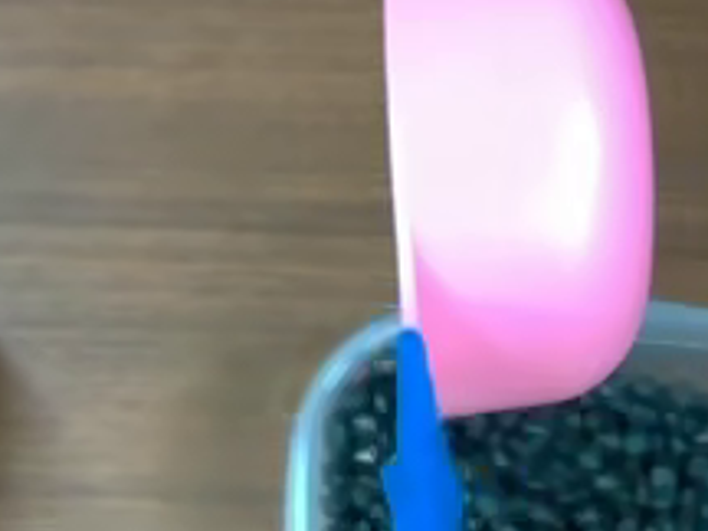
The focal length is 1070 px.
Estimate how far from the lens the surface at (362, 434) is. Answer in m. No need to be exact.
The z-distance from the camera to the surface at (362, 434) is 0.30 metres.
Which is further off, the pink scoop located at (526, 162) or the surface at (699, 378)?
Measured from the camera, the farther of the pink scoop located at (526, 162) and the surface at (699, 378) is the surface at (699, 378).
Which is the closer of the two, the surface at (322, 80) or the surface at (21, 509)?
Of the surface at (322, 80) and the surface at (21, 509), the lower depth value goes to the surface at (21, 509).
Not the pixel distance, the real one: how far is the pink scoop located at (526, 162) from the surface at (217, 316), in m? No need to be exact.
As the crow flies, the pink scoop located at (526, 162) to the surface at (217, 316) is 0.27 metres.
farther from camera: the surface at (342, 453) than the surface at (273, 440)?
no
Estimate how far from the lens the surface at (217, 316) is. Answer in m. No need to be exact.
From the lens, the surface at (217, 316) is about 0.39 metres away.
Give the 3D distance separating the surface at (273, 440) and the surface at (21, 509). Answer in m. No need to be exact.
A straight line from the surface at (273, 440) to the surface at (21, 509) would be 0.09 metres long.
